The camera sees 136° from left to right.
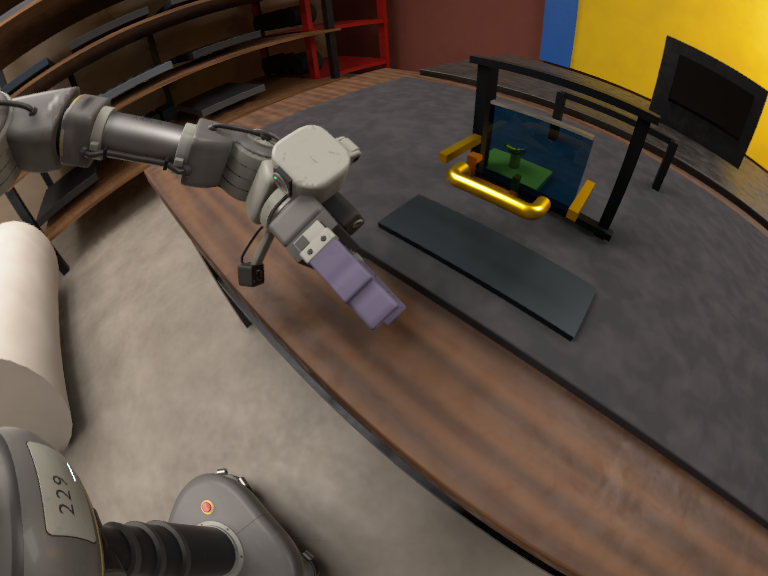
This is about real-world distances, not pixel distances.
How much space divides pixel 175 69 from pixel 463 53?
136.96 inches

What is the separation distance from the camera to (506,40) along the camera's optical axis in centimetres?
277.4

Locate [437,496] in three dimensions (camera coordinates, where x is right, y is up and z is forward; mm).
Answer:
(130, -507, 669)

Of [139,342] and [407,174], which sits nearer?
[407,174]

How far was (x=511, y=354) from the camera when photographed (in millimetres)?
359

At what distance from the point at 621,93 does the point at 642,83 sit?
5.908 feet

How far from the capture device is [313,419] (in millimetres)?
1166

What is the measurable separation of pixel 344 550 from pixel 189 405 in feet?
2.93

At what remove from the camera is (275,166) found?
258 mm

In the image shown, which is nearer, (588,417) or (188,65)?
(588,417)

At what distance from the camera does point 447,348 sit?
14.63 inches

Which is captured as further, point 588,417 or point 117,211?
point 117,211

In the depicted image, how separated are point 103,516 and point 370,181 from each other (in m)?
1.76

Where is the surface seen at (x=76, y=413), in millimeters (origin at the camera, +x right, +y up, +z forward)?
(-1702, -694, 1116)

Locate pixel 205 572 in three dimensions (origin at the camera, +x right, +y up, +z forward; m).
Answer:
(-0.427, -0.681, 0.475)

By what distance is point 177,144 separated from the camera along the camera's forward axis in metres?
0.26

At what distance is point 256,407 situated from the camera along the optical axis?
120.0 cm

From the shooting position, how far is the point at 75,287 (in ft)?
5.77

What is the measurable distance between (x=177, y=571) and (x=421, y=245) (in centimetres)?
82.9

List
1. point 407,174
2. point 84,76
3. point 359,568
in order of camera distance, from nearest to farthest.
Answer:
point 407,174 < point 359,568 < point 84,76

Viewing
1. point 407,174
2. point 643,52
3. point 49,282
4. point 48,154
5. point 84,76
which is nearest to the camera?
point 48,154

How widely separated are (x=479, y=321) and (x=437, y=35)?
4.46 meters

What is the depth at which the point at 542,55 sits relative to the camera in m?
2.56
